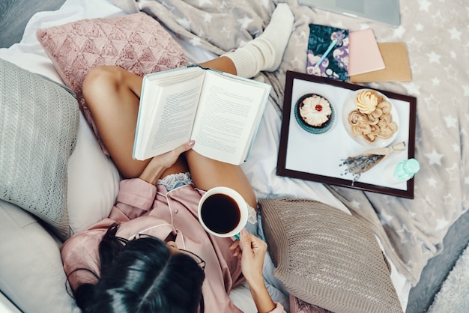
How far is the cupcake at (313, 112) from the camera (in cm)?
109.4
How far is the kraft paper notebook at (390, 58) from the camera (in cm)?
126.8
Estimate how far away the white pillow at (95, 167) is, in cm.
89.0
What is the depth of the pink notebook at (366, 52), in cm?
127.9
